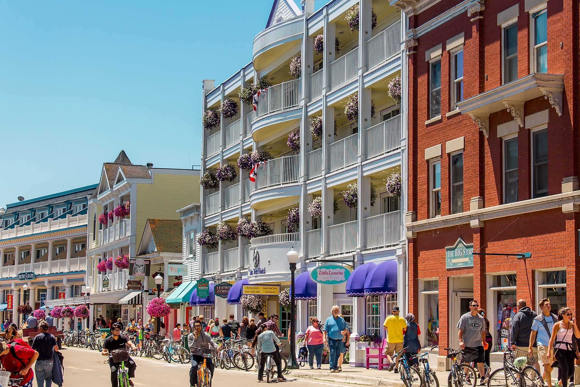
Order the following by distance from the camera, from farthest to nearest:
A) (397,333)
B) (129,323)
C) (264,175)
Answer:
(129,323)
(264,175)
(397,333)

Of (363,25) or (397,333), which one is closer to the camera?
(397,333)

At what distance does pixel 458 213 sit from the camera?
2376 cm

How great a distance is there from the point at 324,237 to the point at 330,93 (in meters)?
5.36

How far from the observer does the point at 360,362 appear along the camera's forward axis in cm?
2694

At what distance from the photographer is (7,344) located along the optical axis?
44.9ft

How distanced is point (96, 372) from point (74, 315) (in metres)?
36.5

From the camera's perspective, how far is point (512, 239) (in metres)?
21.5

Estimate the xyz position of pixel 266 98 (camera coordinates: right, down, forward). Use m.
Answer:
(-1.01, -4.08, 37.40)

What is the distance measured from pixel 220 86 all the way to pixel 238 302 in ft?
39.1

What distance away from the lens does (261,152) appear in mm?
37738

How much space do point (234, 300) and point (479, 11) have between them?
19301mm

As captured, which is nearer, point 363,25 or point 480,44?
point 480,44

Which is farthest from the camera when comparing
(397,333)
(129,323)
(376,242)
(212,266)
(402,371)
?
(129,323)

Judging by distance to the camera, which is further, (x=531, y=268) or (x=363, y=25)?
(x=363, y=25)

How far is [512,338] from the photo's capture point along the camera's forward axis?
18.2 m

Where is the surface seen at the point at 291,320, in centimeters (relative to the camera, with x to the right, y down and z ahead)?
(4, 403, 2754)

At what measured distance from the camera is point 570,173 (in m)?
19.4

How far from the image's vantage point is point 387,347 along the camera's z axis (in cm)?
2251

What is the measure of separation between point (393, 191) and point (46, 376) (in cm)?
1385

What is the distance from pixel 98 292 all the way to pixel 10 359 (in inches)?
2129

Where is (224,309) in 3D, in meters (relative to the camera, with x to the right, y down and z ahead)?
(-3.23, 5.74, 43.09)

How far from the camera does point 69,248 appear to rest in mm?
72554
